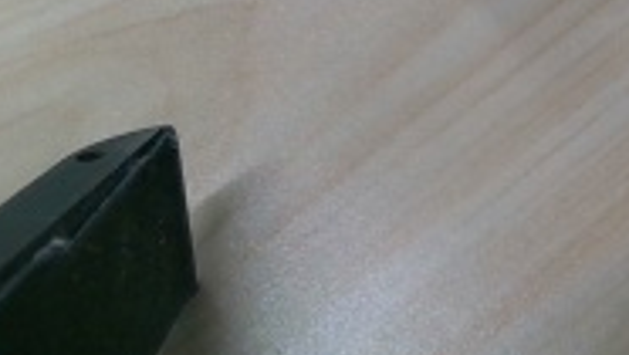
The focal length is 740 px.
> How far away from the viewer does the point at 174,224 sit?
About 4 in from the camera.
> Under 2 in from the camera, the point at 184,289?
no
> What depth would a depth sensor at the camera report for the point at 525,123?
Estimated at 4 in.
